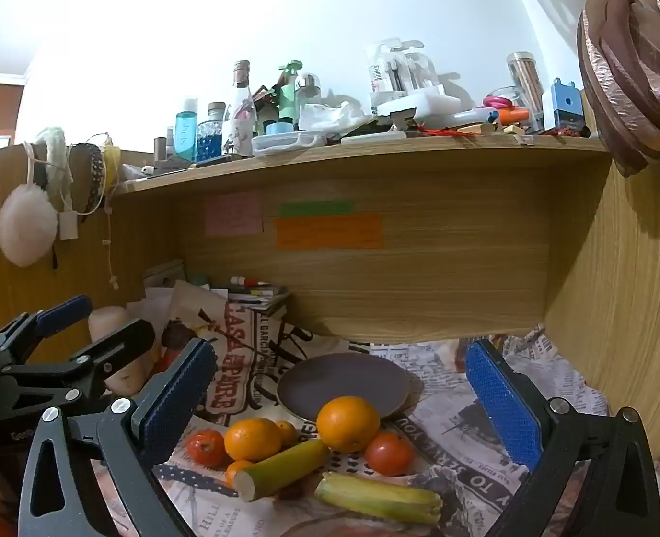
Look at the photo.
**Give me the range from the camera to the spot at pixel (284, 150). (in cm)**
Along the camera's viewing axis, the spot at pixel (284, 150) is 31 cm out.

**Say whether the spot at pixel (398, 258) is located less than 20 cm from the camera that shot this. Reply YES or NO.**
NO

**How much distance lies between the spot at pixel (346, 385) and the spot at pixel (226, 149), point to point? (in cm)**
The 3D distance between the spot at pixel (346, 385) and the spot at pixel (226, 149) comes to 39 cm.

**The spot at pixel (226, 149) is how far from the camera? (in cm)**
Along the camera's viewing axis, the spot at pixel (226, 149) is 37 cm out.

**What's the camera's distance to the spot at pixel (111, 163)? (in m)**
The camera sees the spot at pixel (111, 163) at a depth of 0.39 m.

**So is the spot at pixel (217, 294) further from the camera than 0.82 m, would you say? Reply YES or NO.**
NO

